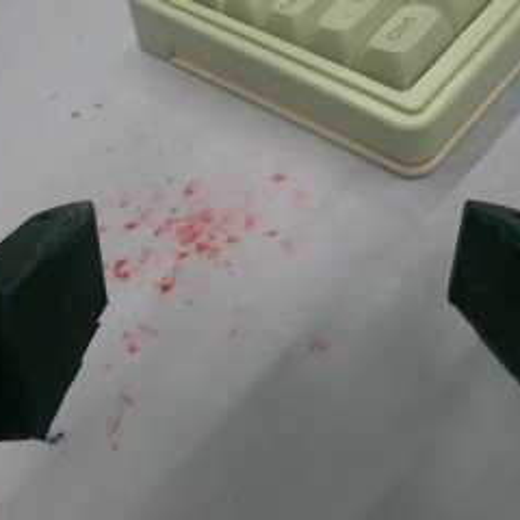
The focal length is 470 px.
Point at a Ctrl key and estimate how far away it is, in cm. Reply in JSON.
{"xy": [414, 37], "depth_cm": 12.1}
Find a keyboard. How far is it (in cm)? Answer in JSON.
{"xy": [386, 72], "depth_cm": 12.6}
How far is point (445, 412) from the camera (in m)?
0.106
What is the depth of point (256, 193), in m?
0.153
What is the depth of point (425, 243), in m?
0.126
